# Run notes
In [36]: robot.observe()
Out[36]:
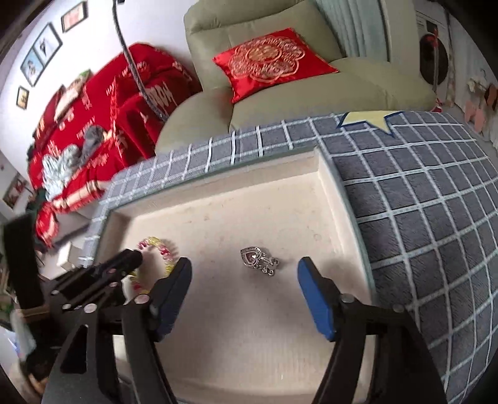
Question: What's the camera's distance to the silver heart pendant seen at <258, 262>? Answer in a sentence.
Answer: The image puts the silver heart pendant seen at <258, 262> at a depth of 15.2 cm.

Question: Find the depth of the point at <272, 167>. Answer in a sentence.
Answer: The camera is separated from the point at <272, 167> by 18.3 cm.

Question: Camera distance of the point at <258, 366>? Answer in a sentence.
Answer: From where the picture was taken, the point at <258, 366> is about 10.8 cm away.

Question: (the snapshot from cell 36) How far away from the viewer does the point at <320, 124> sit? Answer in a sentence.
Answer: The point at <320, 124> lies at roughly 23.3 cm from the camera.

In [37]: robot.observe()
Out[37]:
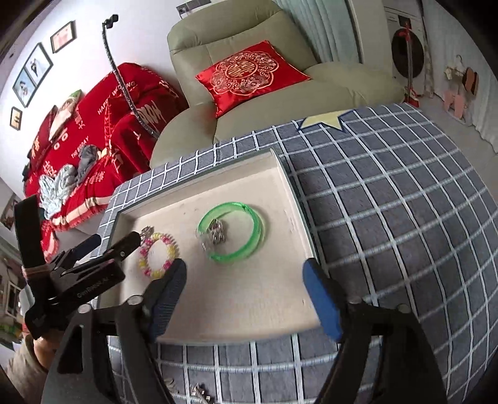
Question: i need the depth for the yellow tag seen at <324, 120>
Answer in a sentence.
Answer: Measured from the camera, the yellow tag seen at <324, 120> is 28.9 cm away.

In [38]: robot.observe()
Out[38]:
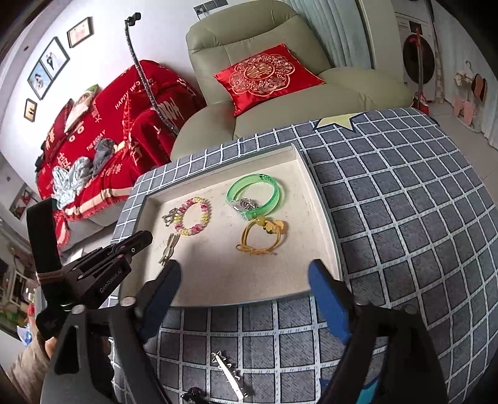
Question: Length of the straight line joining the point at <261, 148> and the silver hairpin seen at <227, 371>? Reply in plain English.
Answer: Straight-line distance, the point at <261, 148> to the silver hairpin seen at <227, 371>: 35.0 cm.

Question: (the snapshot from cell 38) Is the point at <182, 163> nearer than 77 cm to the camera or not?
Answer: yes

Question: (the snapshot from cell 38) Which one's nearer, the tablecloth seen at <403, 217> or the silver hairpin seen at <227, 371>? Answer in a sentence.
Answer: Measured from the camera, the closer of the tablecloth seen at <403, 217> and the silver hairpin seen at <227, 371> is the silver hairpin.

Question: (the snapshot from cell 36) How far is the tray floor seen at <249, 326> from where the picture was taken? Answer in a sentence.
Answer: The tray floor seen at <249, 326> is at a depth of 12.9 cm.

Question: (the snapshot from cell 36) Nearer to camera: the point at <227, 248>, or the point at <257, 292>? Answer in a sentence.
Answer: The point at <227, 248> and the point at <257, 292> differ in depth, and the closer of them is the point at <257, 292>.

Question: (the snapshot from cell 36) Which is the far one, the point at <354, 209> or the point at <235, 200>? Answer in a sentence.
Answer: Between the point at <354, 209> and the point at <235, 200>, the more distant from the lens is the point at <235, 200>.

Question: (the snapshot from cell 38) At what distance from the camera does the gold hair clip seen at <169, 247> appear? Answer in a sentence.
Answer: As far as I can tell, the gold hair clip seen at <169, 247> is 27.7 cm from the camera.

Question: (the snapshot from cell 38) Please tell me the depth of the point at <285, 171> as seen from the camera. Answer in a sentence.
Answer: The distance from the camera to the point at <285, 171> is 28.1 cm.

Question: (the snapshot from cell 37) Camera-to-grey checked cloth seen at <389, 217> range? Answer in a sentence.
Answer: The distance between the lens and the grey checked cloth seen at <389, 217> is 16.3 cm.

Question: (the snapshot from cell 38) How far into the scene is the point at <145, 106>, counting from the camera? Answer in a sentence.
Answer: As far as I can tell, the point at <145, 106> is 83.2 cm from the camera.

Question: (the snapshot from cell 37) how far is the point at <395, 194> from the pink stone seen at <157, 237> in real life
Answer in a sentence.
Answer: The distance separating the pink stone seen at <157, 237> and the point at <395, 194> is roughly 32.3 cm.

